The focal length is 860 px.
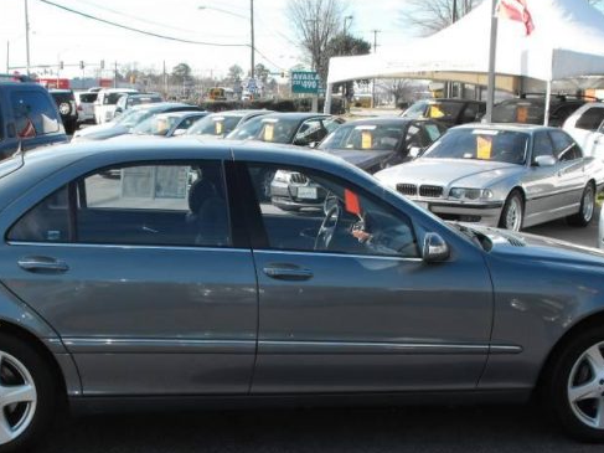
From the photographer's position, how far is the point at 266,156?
4.49 m

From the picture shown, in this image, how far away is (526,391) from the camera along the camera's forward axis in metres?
4.62

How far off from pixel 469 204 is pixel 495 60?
9.64 meters

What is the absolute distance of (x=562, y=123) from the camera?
20.0 metres

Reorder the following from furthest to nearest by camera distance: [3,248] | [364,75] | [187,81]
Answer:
[187,81], [364,75], [3,248]

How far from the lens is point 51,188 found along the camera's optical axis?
13.8 ft

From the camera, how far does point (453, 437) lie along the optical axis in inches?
187

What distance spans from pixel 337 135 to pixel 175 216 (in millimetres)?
10808

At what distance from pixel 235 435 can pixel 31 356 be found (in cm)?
123

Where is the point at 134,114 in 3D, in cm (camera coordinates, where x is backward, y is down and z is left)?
(-2401, -314, 470)

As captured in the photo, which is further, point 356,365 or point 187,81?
point 187,81

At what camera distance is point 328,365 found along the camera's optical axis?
4.28m

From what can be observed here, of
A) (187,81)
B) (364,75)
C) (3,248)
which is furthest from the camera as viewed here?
(187,81)

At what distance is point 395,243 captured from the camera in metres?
4.47

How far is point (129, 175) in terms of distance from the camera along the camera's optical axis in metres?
4.38

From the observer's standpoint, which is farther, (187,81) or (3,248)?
(187,81)

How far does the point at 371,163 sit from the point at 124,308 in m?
9.96

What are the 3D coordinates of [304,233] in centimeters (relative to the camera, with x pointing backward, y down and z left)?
(-445, 4, -1)

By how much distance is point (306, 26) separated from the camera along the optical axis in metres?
55.9

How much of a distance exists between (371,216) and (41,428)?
1971 mm

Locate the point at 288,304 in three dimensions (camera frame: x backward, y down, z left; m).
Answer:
(-4.21, 0.38, 0.07)

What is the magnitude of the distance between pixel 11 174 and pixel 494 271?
8.25 ft

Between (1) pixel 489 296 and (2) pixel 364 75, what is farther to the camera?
(2) pixel 364 75
